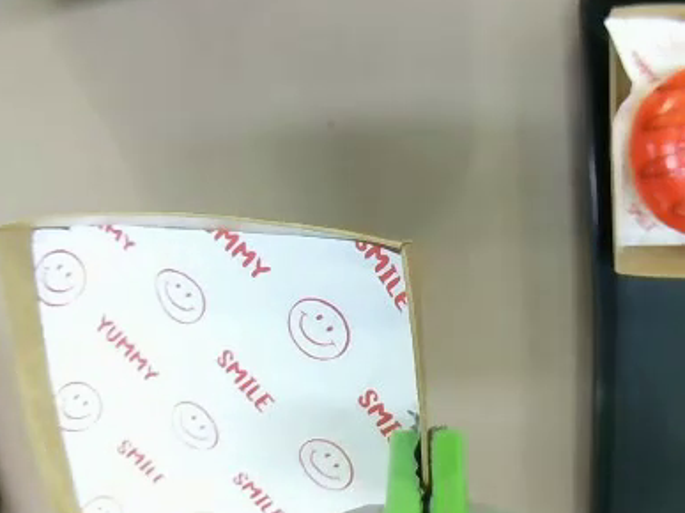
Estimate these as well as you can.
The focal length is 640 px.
Query: How far is the spot at pixel (611, 367) from the spot at pixel (523, 418)? [centimeters] Roughly is fine. Digits only.
Result: 7
Query: So how far away from us is the spot at pixel (662, 494) in this picture? [centimeters] Roughly is fine. Digits only.
Result: 37
Query: What is the distance between the camera and the spot at pixel (431, 402)? [centimeters] Roughly is fine. Digits only.
Result: 41
Query: Need depth of the spot at pixel (358, 11) from the camera. [centimeters] Roughly is fine. Digits only.
Result: 37
Query: how far away is the spot at pixel (431, 402) from the spot at pixel (261, 204)
[centimeters] Roughly is fine. Digits only.
Result: 17
Query: how far away is the spot at pixel (261, 204) from the camera in this shot
[centimeters] Roughly is fine. Digits only.
Result: 40
Query: Is distance camera to the spot at pixel (523, 418) smaller than 85 cm? Yes or no?
Result: Yes.
Query: How far from the spot at pixel (358, 11) is the spot at pixel (673, 354)? [centimeters] Roughly is fine. Digits only.
Result: 28
